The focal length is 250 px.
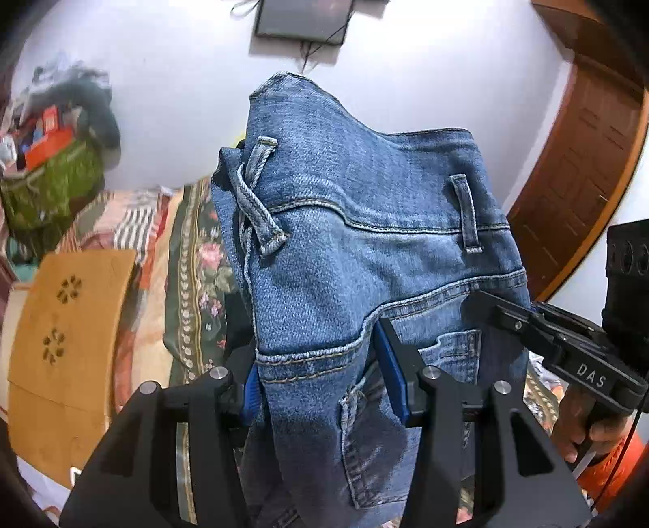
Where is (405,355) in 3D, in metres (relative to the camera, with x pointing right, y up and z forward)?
(0.031, -0.036, 0.088)

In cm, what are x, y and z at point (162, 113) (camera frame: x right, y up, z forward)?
(-80.2, 72.5, 86.1)

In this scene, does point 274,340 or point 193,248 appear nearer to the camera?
point 274,340

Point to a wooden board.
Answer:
[65,332]

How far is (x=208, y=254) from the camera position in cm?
41.0

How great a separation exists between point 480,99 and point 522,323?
172.6 centimetres

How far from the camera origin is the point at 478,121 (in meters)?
1.247

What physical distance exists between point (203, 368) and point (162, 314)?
0.398 ft

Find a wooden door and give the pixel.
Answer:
(575,171)

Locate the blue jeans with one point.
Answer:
(365, 243)

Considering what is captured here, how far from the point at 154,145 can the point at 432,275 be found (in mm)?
1398

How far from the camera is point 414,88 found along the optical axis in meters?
1.059

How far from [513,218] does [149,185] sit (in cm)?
281.8

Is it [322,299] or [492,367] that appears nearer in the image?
[322,299]

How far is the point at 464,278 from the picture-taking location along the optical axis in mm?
143

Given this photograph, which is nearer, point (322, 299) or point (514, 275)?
point (322, 299)

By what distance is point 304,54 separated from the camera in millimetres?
855

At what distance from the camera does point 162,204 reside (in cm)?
57.7

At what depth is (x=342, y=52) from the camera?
874 millimetres

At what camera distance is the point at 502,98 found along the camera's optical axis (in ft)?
3.655
